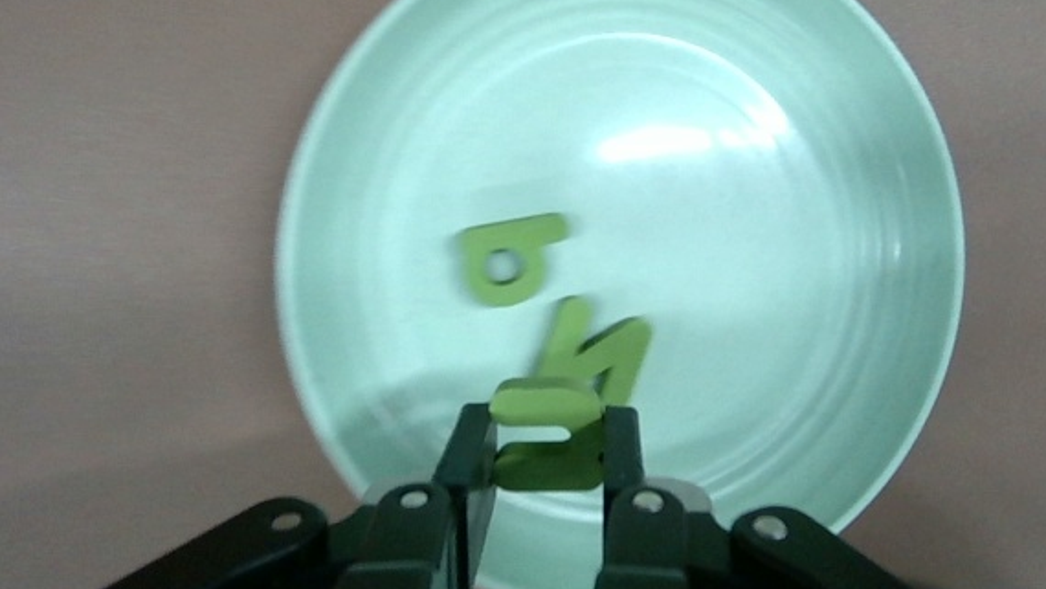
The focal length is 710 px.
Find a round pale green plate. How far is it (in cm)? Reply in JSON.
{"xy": [650, 77], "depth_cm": 22.3}
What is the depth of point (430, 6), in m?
0.190
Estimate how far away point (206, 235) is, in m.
0.202
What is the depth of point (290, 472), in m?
0.207
